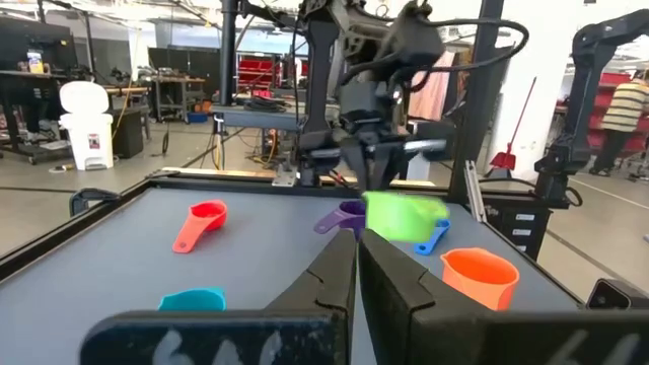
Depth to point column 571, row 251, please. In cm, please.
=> 249.5 centimeters
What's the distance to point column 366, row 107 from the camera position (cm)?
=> 37.1 centimeters
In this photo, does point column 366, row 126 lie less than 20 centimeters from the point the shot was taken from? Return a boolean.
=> false
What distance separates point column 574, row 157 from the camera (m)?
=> 0.765 meters
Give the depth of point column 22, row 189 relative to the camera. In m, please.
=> 2.837 meters
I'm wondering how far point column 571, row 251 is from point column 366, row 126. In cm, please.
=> 284.3 centimeters
